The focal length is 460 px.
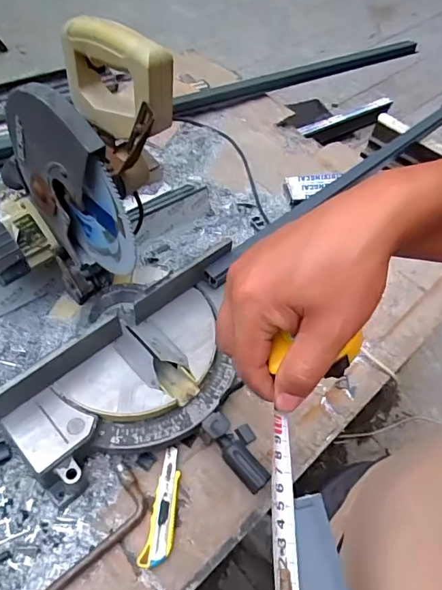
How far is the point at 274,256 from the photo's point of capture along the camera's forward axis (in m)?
0.292

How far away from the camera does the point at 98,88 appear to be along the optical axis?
1.938 ft

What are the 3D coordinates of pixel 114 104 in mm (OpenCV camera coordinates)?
(-134, -240, 580)

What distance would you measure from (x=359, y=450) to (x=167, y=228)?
0.988 metres

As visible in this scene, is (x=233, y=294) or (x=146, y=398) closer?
(x=233, y=294)

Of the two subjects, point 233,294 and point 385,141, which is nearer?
point 233,294

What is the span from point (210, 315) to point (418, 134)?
0.730 meters

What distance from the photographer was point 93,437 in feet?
2.242

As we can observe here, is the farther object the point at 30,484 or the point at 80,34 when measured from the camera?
the point at 30,484

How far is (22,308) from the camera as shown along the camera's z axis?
855 mm

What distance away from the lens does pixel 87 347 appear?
701 millimetres

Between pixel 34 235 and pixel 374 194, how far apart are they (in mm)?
580

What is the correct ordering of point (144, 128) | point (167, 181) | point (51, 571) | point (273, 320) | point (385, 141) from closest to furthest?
point (273, 320) → point (144, 128) → point (51, 571) → point (167, 181) → point (385, 141)

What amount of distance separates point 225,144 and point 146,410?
761mm

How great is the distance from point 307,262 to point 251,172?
2.951 ft

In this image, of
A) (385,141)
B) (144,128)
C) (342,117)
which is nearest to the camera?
(144,128)

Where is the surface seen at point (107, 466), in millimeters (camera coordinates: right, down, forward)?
(-177, 267, 707)

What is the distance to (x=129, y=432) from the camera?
2.280 ft

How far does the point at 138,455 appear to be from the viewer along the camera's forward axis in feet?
2.351

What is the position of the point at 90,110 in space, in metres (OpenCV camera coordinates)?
(-0.172, -0.243, 0.605)

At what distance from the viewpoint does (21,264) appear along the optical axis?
2.351 feet

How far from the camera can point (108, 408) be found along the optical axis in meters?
0.688

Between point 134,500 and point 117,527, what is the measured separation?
44mm
